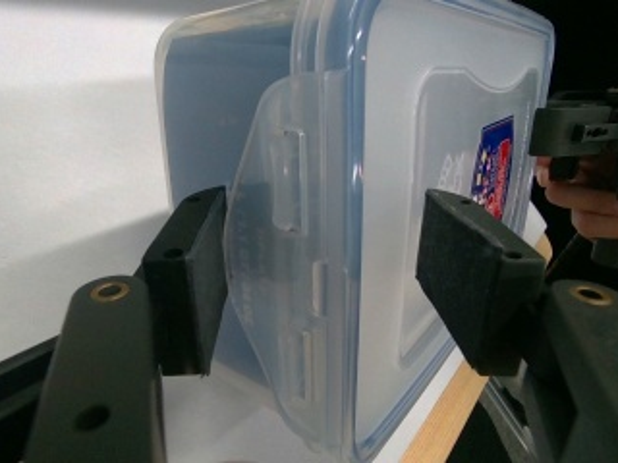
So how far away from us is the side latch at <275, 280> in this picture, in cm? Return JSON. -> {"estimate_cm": 10.6}
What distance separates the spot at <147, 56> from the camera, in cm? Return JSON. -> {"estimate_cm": 21.8}
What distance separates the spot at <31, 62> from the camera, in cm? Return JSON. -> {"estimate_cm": 17.2}
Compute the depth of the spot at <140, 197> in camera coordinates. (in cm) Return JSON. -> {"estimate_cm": 17.3}
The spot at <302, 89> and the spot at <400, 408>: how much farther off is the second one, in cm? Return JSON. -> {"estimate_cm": 7.8}
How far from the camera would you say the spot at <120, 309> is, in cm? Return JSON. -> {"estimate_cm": 6.9}
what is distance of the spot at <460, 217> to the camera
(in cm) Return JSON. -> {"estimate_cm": 9.1}
